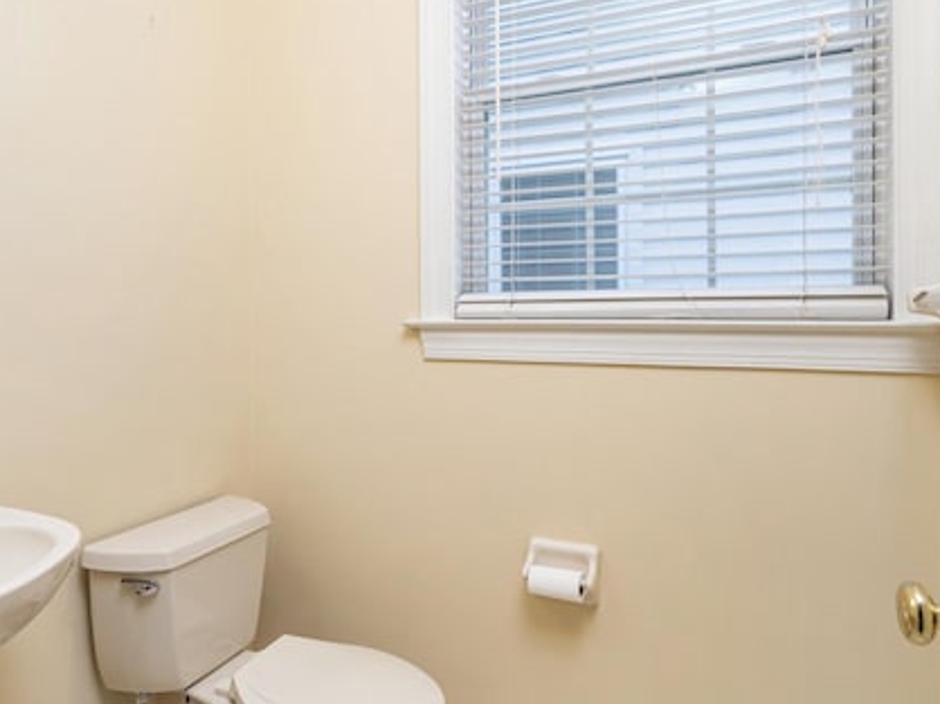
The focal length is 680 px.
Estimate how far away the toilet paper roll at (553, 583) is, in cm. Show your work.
Edge pixels: (523, 579), (591, 586)
Real span ~ 15.0 cm
Apparent span = sqrt((591 - 523)**2 + (586 - 579)**2) = 68 px
Distance = focal length * real span / apparent span = 680 * 15.0 / 68 = 150.0 cm
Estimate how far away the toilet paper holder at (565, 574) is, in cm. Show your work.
Edge pixels: (523, 565), (598, 576)
Real span ~ 17.0 cm
Apparent span = sqrt((598 - 523)**2 + (576 - 565)**2) = 76 px
Distance = focal length * real span / apparent span = 680 * 17.0 / 76 = 152.1 cm
